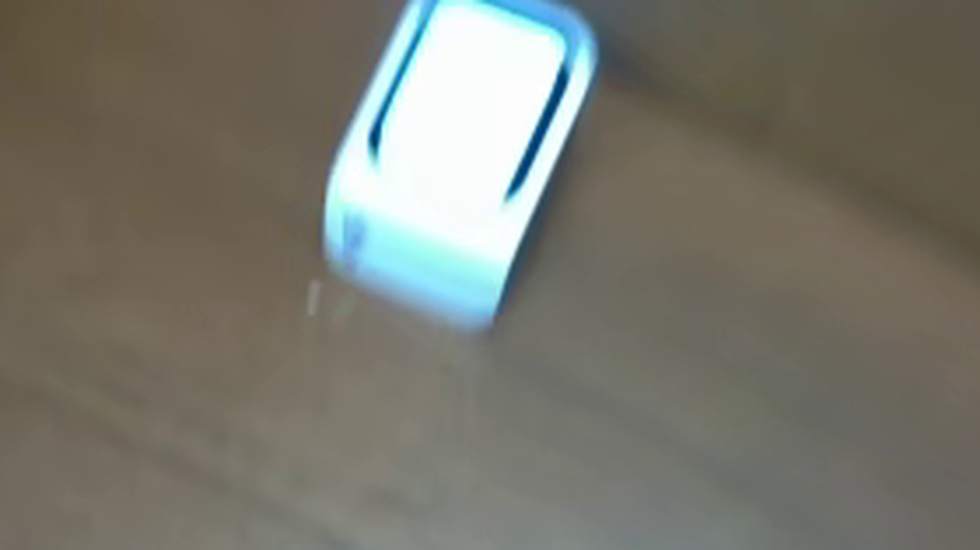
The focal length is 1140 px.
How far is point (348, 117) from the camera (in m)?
0.593
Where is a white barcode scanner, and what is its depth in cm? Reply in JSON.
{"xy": [456, 138], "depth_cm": 49.9}
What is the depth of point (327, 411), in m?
0.517
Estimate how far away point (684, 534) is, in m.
0.486
